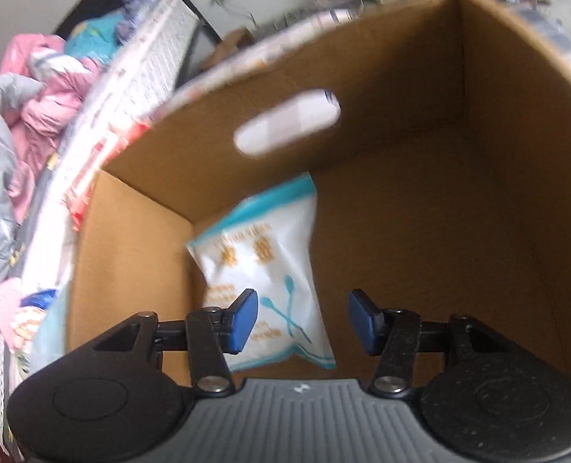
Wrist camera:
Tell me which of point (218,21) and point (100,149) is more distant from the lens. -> point (218,21)
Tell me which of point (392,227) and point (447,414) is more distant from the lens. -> point (392,227)
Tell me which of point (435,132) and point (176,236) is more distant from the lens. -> point (176,236)
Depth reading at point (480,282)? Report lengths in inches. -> roughly 5.7 inches
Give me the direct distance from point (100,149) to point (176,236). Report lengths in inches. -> roughly 10.9 inches
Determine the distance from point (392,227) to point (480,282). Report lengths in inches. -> roughly 2.6 inches
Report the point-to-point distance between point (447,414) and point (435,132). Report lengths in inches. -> roughly 7.7 inches
